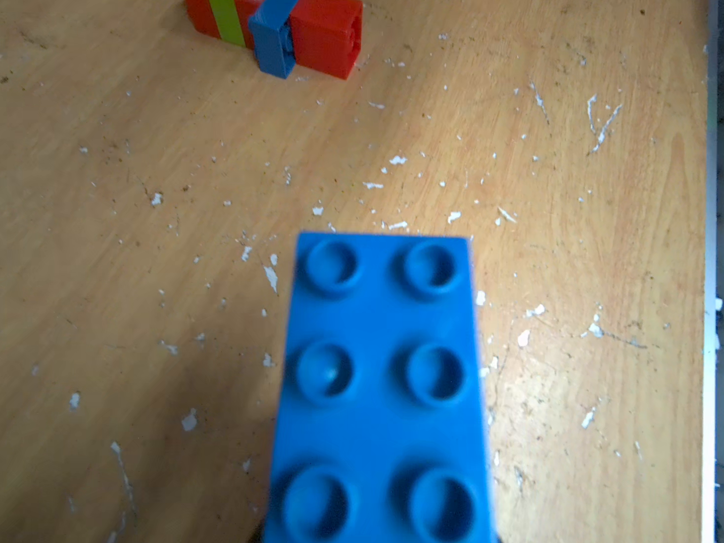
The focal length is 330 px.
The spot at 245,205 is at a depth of 193 millimetres.
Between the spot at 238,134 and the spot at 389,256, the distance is 189 millimetres.
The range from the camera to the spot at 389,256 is 61 millimetres.
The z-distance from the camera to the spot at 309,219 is 193 millimetres.
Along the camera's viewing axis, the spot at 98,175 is 193 millimetres out.
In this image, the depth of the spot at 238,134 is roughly 212 millimetres.
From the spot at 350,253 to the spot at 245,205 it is 150 millimetres.
